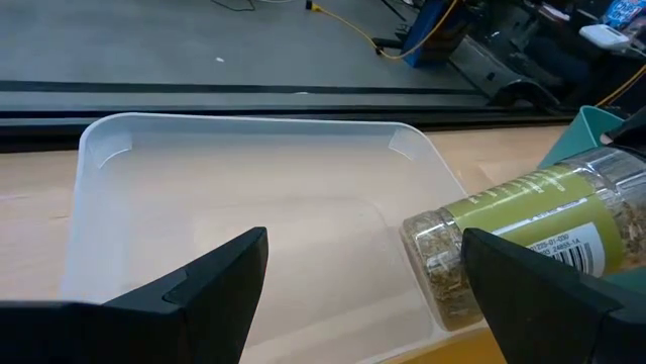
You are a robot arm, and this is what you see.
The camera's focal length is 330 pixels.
Measured from the camera, is the surface at <462, 32> farther than the surface at <248, 97>?
[A] No [B] Yes
-> B
The surface at <610, 203> is how far from the camera?
[A] 0.11 m [B] 0.29 m [C] 0.07 m [D] 0.18 m
-> A
depth of the surface at <572, 63>
[A] 3.25 m [B] 1.06 m [C] 2.23 m [D] 1.54 m
-> C
For this image, determine the depth of the surface at <570, 315>.
[A] 0.12 m [B] 0.06 m
-> B
Estimate the camera's range to the surface at <132, 44>.
[A] 3.97 m [B] 2.66 m [C] 1.78 m
-> C
Please give distance of the surface at <498, 72> from the surface at <132, 44>.
[A] 23.45 m [B] 6.08 m [C] 3.10 m [D] 11.94 m
-> C
Using depth, how far is the surface at <462, 32> from the surface at <572, 63>?
[A] 0.84 m [B] 1.68 m
-> A
What distance separates the surface at <498, 72> from the camera?
[A] 1.99 m [B] 3.17 m
-> B
